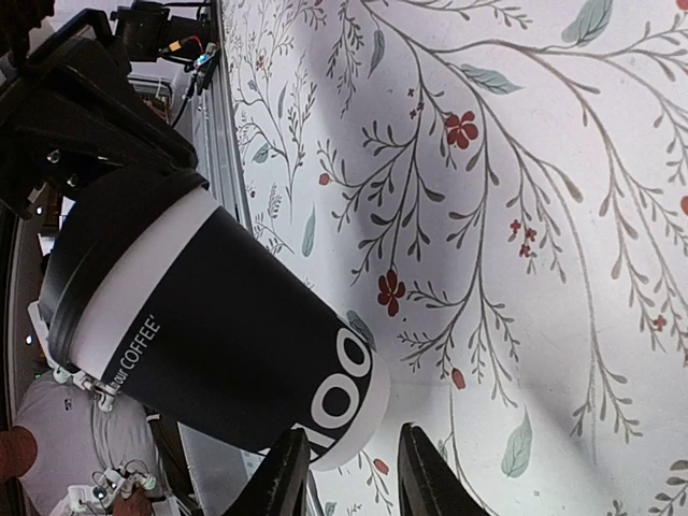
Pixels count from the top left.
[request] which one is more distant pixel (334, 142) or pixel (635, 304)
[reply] Pixel (334, 142)
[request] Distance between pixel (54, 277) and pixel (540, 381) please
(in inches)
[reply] Around 5.8 in
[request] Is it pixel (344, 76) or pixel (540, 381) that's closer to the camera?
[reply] Pixel (540, 381)
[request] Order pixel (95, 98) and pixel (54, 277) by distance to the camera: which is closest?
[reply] Pixel (54, 277)
